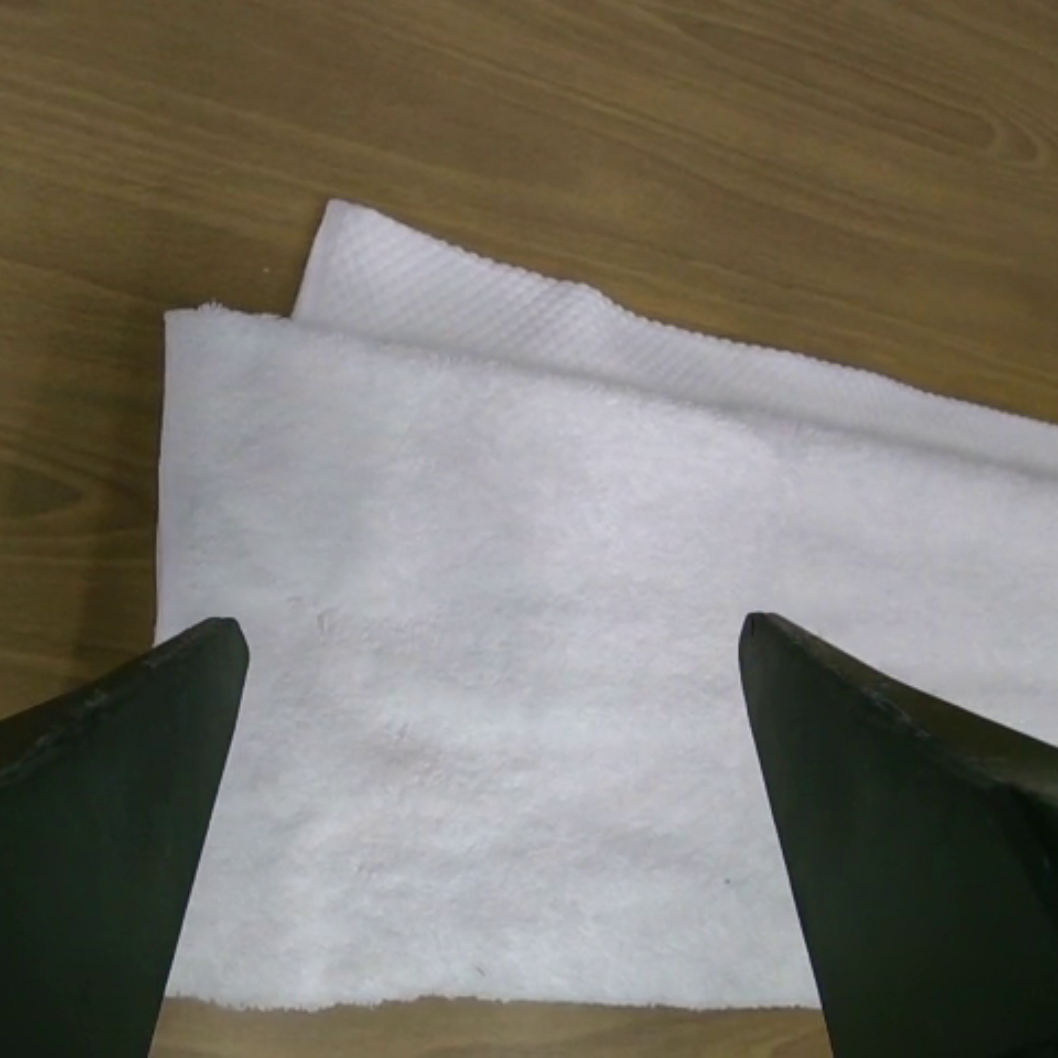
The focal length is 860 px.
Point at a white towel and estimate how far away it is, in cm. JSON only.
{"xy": [488, 567], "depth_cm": 26.3}
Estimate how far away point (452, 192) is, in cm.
28.9
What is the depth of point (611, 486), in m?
0.273
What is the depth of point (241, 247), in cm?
27.0
